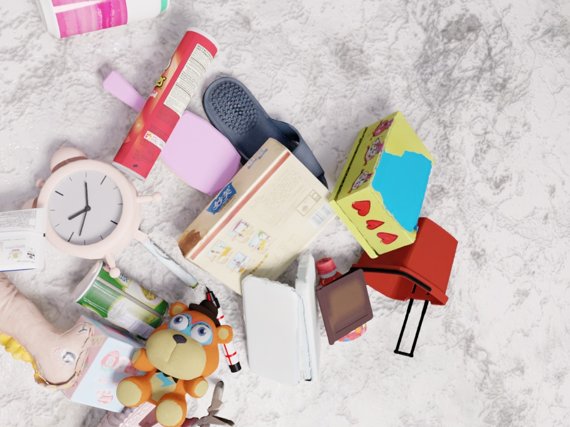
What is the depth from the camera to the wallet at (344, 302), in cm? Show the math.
Opposite edges: (361, 269), (330, 344)
Physical size across the view ≈ 12.7 cm
Apparent size = √((361 - 330)² + (344 - 269)²) = 81 px
Focal length ≈ 560 px
Distance = focal length · physical size / apparent size = 560 · 12.7 / 81 = 87.8 cm
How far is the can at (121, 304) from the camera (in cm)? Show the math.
Opposite edges: (84, 277), (161, 323)
Physical size across the view ≈ 12.9 cm
Apparent size = √((161 - 84)² + (323 - 277)²) = 90 px
Distance = focal length · physical size / apparent size = 560 · 12.9 / 90 = 80.3 cm
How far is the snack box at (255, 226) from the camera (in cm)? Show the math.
Opposite edges: (306, 166), (208, 273)
Physical size across the view ≈ 21.4 cm
Apparent size = √((306 - 208)² + (273 - 166)²) = 145 px
Distance = focal length · physical size / apparent size = 560 · 21.4 / 145 = 82.6 cm
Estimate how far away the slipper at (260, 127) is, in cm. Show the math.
Opposite edges: (208, 86), (327, 188)
Physical size across the view ≈ 24.1 cm
Apparent size = √((327 - 208)² + (188 - 86)²) = 157 px
Distance = focal length · physical size / apparent size = 560 · 24.1 / 157 = 86.0 cm
